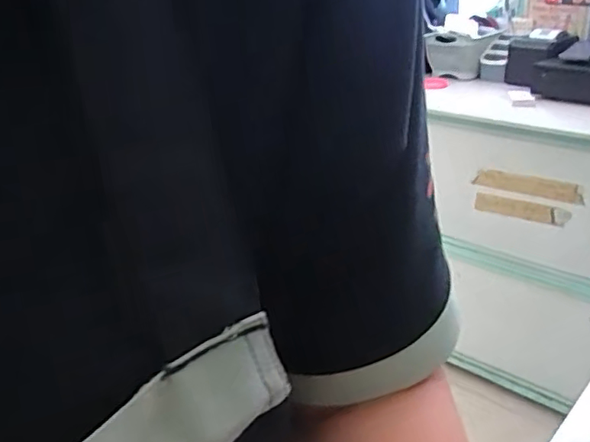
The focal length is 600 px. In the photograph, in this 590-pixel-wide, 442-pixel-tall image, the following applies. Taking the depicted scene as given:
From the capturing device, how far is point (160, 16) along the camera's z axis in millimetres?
144

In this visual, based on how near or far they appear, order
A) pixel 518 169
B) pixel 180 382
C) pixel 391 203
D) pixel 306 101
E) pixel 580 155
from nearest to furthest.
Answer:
pixel 180 382
pixel 306 101
pixel 391 203
pixel 580 155
pixel 518 169

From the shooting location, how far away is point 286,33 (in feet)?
0.54

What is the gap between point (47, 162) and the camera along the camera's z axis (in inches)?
4.98

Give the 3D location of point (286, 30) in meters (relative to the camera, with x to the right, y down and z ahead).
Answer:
(-0.002, -0.052, 0.165)

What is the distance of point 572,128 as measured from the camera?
130.0cm

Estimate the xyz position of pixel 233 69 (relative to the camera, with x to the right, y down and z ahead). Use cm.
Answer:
(-1.6, -3.9, 15.7)

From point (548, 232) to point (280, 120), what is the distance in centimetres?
144.5

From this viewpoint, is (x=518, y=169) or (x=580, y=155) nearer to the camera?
(x=580, y=155)

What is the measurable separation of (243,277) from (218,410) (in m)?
0.03

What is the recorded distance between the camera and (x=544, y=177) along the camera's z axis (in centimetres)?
134.6

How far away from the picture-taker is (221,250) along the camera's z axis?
0.15 metres

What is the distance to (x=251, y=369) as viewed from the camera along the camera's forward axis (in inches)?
6.31

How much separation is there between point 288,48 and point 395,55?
40 mm

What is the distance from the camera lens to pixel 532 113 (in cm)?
139.0

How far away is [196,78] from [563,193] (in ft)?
4.28

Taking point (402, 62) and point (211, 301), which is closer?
point (211, 301)

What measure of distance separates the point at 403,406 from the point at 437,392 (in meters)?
0.02

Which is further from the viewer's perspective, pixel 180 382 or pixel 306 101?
pixel 306 101

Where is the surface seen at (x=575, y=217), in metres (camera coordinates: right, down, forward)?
(0.647, -0.009, 1.323)

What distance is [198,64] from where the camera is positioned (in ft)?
0.50

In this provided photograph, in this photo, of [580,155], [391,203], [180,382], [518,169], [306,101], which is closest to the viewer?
[180,382]

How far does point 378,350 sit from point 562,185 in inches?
47.52
